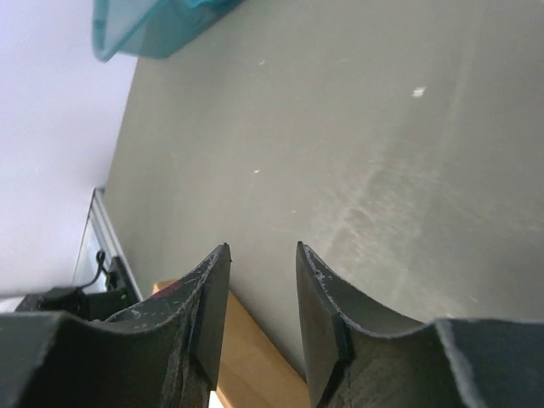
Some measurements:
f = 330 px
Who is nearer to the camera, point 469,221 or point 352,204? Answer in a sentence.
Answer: Between point 469,221 and point 352,204, the one that comes first in depth is point 469,221.
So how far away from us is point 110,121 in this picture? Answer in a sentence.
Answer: Point 110,121 lies at roughly 65.7 centimeters from the camera.
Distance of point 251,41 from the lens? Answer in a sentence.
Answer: The z-distance from the camera to point 251,41 is 34.1 centimeters.
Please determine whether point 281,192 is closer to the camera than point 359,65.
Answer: no
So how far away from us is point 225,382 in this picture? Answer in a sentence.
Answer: Point 225,382 lies at roughly 23.9 centimeters from the camera.
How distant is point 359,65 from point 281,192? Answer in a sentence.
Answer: Going straight from point 281,192 to point 359,65 covers 11.9 centimeters.
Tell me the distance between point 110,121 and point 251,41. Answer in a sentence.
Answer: The estimated distance from point 251,41 to point 110,121 is 43.5 centimeters.
